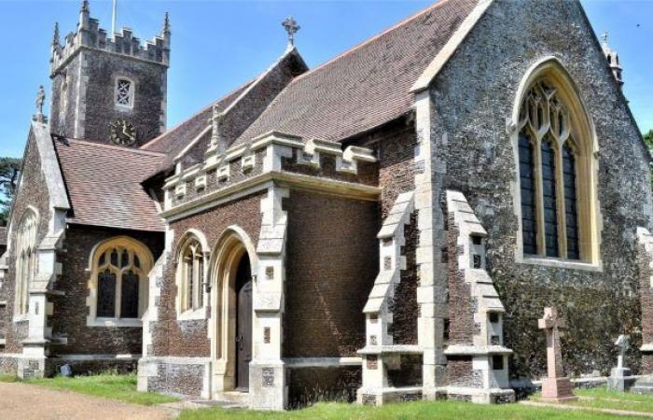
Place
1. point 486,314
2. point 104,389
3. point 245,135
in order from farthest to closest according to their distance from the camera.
point 245,135 → point 104,389 → point 486,314

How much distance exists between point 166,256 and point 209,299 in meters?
2.63

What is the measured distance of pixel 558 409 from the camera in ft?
41.5

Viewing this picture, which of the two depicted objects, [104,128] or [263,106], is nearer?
[263,106]

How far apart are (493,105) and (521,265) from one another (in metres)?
3.50

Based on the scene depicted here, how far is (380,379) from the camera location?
13789 millimetres

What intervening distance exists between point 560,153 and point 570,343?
4.35 m

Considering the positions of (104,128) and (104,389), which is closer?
(104,389)

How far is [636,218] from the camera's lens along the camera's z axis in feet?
62.0

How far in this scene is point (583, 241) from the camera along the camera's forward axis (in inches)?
701

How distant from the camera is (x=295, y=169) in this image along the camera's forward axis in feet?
48.5

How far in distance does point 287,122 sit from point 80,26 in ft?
63.3

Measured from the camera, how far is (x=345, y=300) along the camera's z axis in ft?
49.3

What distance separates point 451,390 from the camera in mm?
14164

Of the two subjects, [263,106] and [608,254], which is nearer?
[608,254]

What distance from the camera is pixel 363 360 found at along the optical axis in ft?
46.7

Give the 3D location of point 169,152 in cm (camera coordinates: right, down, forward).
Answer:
(-572, -209, 2755)

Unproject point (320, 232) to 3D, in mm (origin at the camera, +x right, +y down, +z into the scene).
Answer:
(-120, 452, 14953)

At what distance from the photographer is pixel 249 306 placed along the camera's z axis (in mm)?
15695

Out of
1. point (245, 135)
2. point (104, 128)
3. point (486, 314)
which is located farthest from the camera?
point (104, 128)

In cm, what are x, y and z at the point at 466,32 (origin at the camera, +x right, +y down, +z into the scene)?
(299, -379, 1614)

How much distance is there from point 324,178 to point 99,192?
10980mm

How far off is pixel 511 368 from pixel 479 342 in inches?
69.2
